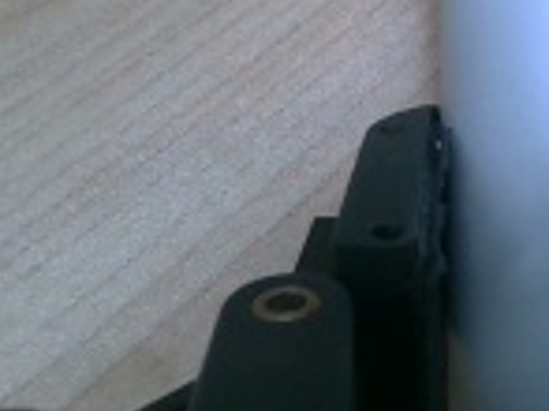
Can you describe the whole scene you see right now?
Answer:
A dark gripper part with a metal-ringed hole reaches up from the bottom of the view. Behind it is a light surface with diagonal wood grain, and a smooth, pale bluish-grey surface fills the right side. The picture is rather blurry.
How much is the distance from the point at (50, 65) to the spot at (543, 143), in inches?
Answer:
around 2.7 inches
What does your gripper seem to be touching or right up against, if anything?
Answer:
A smooth, pale bluish-grey surface
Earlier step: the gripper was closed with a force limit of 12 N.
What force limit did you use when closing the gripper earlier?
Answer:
The force limit was 12 N.
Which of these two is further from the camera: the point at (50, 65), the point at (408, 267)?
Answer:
the point at (50, 65)
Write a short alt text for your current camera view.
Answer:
A blurry close-up of a black gripper finger beside a pale bluish-grey surface, above a light wood-grain surface.
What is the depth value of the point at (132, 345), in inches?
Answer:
around 4.5 inches
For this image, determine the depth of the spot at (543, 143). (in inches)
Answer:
around 3.3 inches
